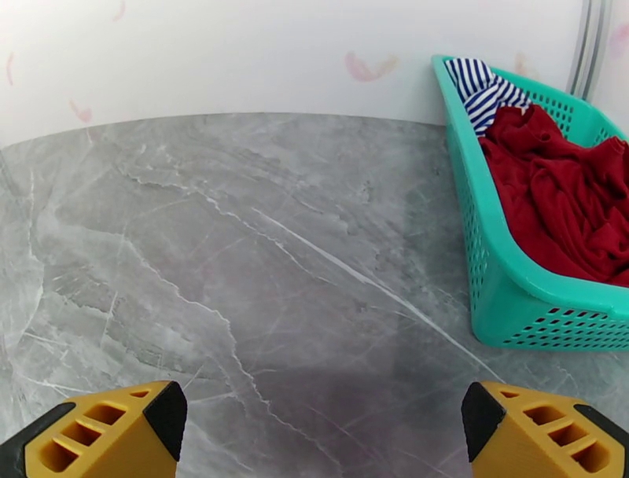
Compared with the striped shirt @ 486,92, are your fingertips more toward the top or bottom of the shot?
bottom
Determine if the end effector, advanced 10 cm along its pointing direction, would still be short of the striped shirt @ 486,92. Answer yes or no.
yes
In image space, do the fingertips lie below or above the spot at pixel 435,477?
above
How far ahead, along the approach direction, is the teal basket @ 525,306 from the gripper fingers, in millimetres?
approx. 51 mm
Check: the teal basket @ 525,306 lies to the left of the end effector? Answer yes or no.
no
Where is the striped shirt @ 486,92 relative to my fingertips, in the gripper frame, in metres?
right 0.169 m, up 0.090 m and forward 0.273 m
